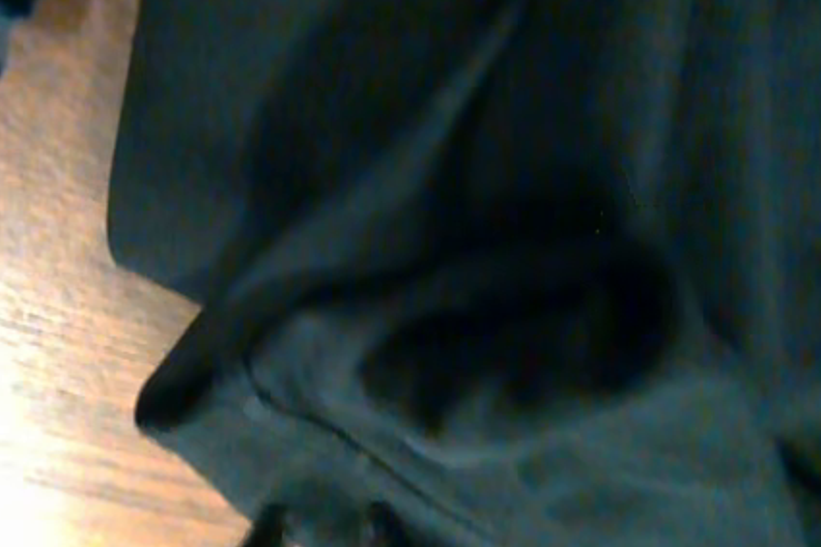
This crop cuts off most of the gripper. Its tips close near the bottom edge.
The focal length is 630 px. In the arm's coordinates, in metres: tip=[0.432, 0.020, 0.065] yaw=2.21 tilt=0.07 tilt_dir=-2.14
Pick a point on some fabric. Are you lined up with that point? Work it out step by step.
Fabric: pixel (536, 198)
Where the gripper would land: (336, 375)
Offset right in the image: about 0.043 m
Offset up in the image: about 0.039 m
Image right, in the arm's axes = (cos(yaw), sin(yaw)) = (cos(2.21), sin(2.21)) = (-0.597, 0.803)
Image up, in the arm's axes = (-sin(yaw), cos(yaw)) = (-0.803, -0.597)
Move = offset right * image right + offset up * image up = 0.043 * (-0.597, 0.803) + 0.039 * (-0.803, -0.597) = (-0.057, 0.011) m
Goal = tip + move = (0.432, 0.020) + (-0.057, 0.011) = (0.375, 0.031) m
Length of the move = sqrt((-0.057)^2 + 0.011^2) = 0.058 m
Lined up (within 0.02 m)? 0.058 >= 0.02, so no
